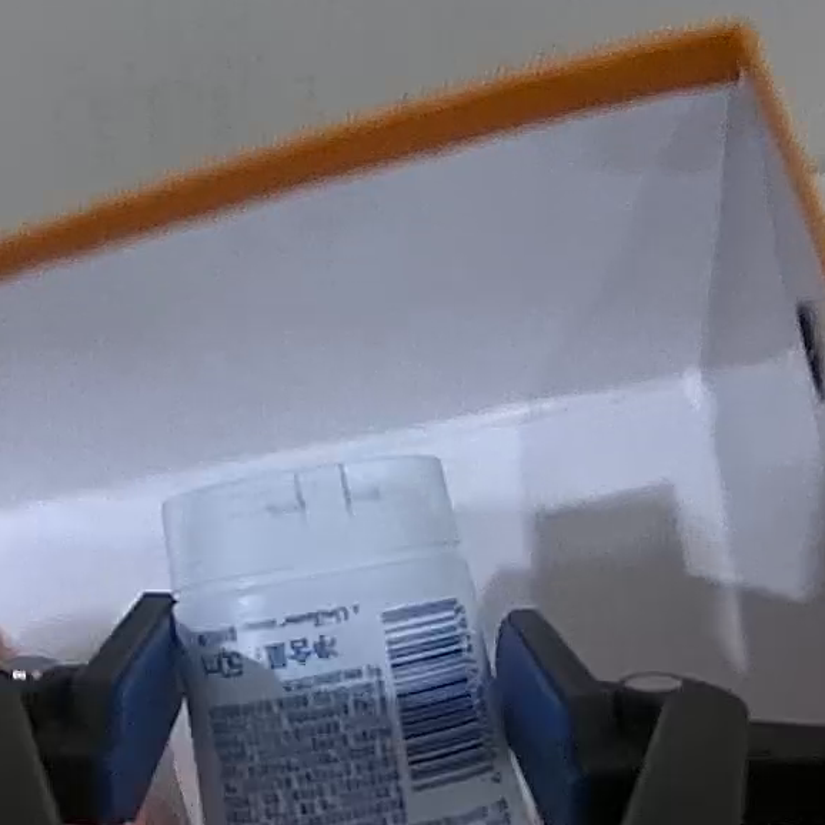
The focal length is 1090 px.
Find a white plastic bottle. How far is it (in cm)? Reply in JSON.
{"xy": [337, 658], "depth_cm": 12.8}
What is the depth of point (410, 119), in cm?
25.0
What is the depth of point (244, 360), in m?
0.322
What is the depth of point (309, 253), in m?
0.282
